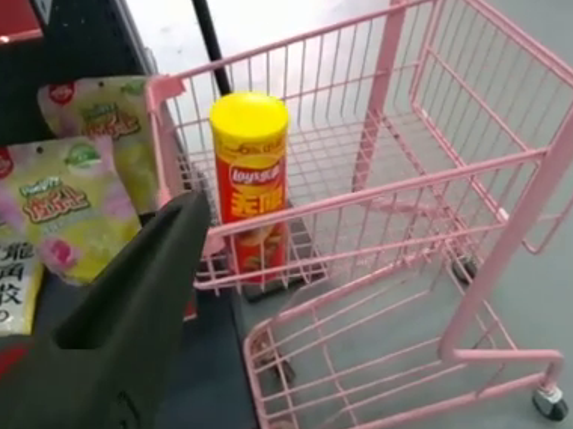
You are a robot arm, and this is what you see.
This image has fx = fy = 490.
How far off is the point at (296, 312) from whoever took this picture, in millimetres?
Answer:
1146 millimetres
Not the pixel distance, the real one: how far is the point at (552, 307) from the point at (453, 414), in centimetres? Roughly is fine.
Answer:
40 centimetres
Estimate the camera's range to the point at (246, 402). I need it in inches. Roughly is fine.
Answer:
38 inches
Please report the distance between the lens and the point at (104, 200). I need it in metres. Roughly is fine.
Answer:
0.66 metres
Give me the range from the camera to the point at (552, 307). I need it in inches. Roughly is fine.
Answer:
48 inches
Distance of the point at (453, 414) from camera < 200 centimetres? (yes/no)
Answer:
yes
